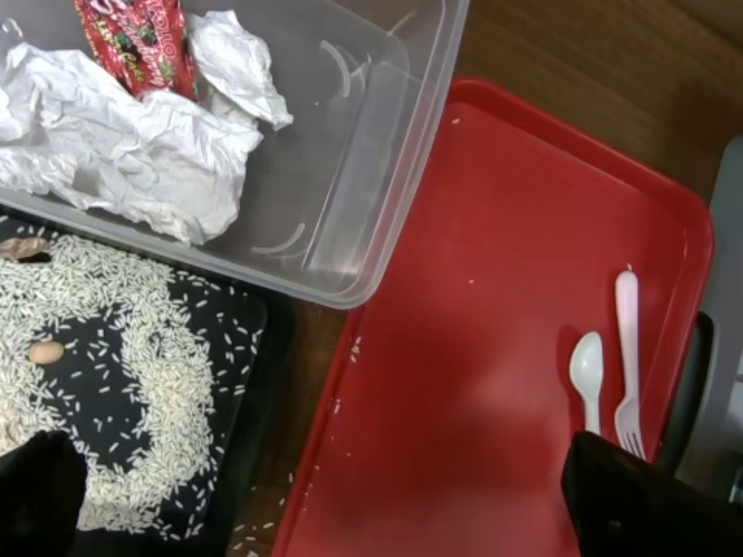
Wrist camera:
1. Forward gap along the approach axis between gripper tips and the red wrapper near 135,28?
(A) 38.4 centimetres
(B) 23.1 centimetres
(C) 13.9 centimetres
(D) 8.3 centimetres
B
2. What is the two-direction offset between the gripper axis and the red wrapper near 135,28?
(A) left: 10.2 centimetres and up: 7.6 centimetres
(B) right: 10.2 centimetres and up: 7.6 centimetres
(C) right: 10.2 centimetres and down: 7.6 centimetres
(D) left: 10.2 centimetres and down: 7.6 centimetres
A
